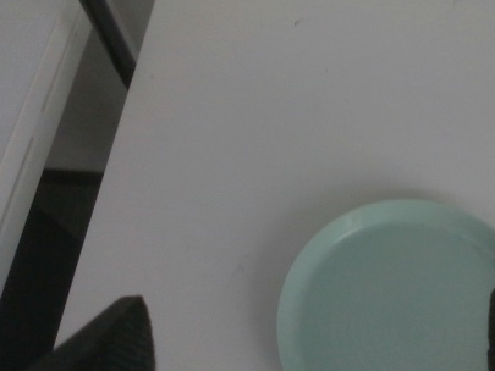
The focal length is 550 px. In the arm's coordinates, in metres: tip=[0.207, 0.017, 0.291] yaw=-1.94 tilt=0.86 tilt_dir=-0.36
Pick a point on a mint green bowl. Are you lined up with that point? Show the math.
Mint green bowl: pixel (406, 303)
Where the gripper would land if it went straight down: below the picture
Offset right in the picture ≈ 0.055 m
Offset up in the picture ≈ 0.074 m
Picture right, in the arm's axes = (cos(yaw), sin(yaw)) = (cos(-1.94), sin(-1.94)) = (-0.361, -0.933)
Picture up, in the arm's axes = (-sin(yaw), cos(yaw)) = (0.933, -0.361)
Move = offset right × picture right + offset up × picture up = 0.055 × (-0.361, -0.933) + 0.074 × (0.933, -0.361) = (0.049, -0.078) m
Goal = tip + move = (0.207, 0.017) + (0.049, -0.078) = (0.256, -0.061) m
Length of the move = √(0.049² + (-0.078)²) = 0.092 m
Lined up (within 0.02 m)? 0.092 ≥ 0.02, so no
